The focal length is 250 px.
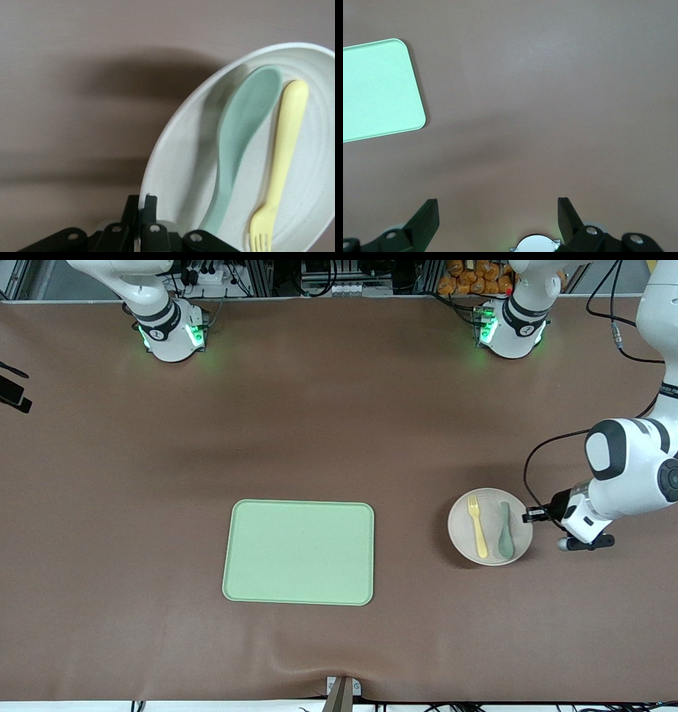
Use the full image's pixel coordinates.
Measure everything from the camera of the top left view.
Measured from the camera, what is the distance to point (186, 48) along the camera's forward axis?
21.2cm

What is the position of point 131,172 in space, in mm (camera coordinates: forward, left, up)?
(224, 32, -42)

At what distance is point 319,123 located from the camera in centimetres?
21.3

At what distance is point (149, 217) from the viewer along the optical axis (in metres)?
0.133

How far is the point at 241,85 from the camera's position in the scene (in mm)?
154

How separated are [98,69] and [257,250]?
207 mm

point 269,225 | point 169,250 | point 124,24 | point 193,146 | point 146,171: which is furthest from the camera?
point 269,225

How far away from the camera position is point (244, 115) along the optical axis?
16.7cm

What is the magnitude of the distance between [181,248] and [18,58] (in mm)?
169

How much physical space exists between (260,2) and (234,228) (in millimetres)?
198

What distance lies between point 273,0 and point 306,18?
41mm

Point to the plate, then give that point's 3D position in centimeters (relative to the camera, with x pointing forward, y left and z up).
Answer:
(328, 174), at (23.0, -14.6, -4.4)

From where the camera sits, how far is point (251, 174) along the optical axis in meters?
0.206

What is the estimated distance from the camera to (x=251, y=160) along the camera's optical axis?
0.661 feet

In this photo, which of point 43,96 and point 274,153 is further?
point 274,153

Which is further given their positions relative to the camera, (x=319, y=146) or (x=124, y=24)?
(x=319, y=146)

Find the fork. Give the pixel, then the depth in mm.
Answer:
(281,155), 205 mm

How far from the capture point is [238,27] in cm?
22.1

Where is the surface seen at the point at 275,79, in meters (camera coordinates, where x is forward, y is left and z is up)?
(0.161, -0.069, 0.030)
